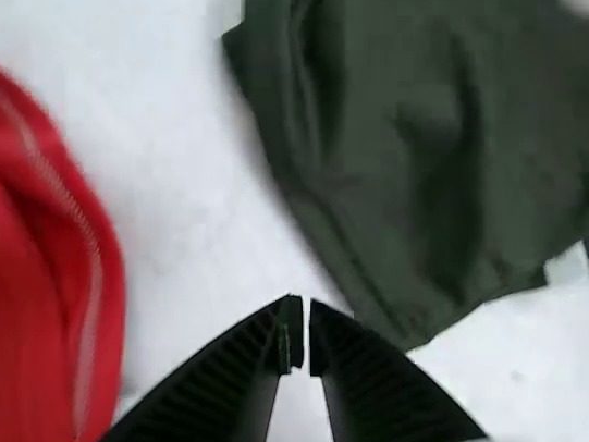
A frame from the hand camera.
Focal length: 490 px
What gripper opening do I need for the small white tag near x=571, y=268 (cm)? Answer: That'd be about 1.3 cm.
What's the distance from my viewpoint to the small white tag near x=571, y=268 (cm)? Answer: About 21.4 cm from the camera.
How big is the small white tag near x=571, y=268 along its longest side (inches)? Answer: It comes to about 0.7 in.
